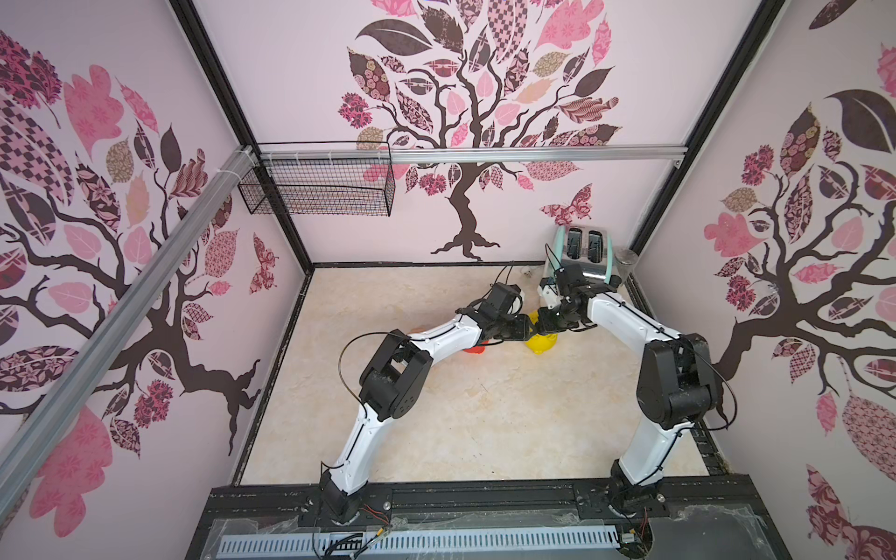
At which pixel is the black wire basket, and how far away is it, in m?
(266, 186), 0.992 m
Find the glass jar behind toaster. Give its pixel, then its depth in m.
(623, 261), 1.044 m
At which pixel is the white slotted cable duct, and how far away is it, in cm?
(581, 539), 71.4 cm
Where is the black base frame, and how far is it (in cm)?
(731, 520), 73.5 cm
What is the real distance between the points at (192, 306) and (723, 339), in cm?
123.4
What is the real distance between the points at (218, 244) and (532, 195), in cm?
87.9
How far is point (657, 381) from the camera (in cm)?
50.0
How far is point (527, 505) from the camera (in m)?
0.762
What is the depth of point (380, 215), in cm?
89.5
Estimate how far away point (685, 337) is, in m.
0.519
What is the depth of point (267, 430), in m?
0.859
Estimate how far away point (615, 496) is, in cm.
67.7
